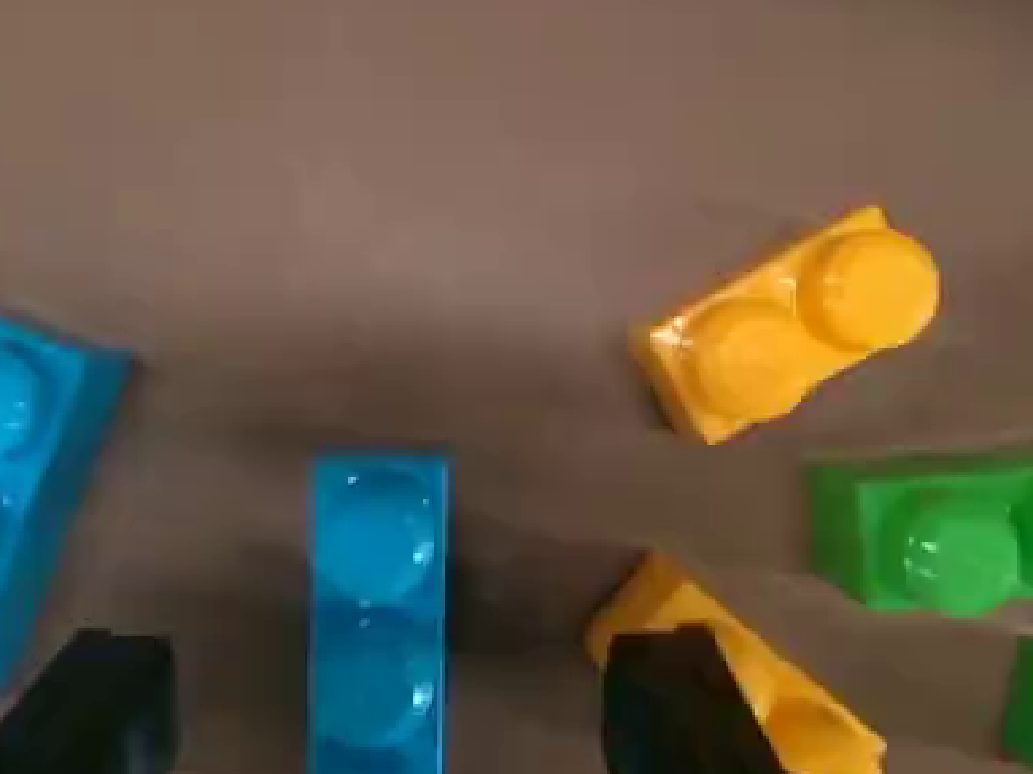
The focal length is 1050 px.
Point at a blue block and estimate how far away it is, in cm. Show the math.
Position in the image: (378, 675)
Edge pixels: (309, 673), (447, 674)
Size in pixels = √((447 − 309)² + (674 − 673)²) = 138 px
True size ≈ 2.9 cm
Distance from the camera = focal length × true size ÷ size in pixels = 1050 × 2.9 ÷ 138 = 22.1 cm
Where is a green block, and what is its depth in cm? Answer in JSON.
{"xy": [983, 538], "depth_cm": 22.5}
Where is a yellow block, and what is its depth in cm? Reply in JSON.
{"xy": [794, 324], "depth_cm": 22.5}
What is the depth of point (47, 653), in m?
0.273
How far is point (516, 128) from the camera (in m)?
0.278
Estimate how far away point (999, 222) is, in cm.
28.2
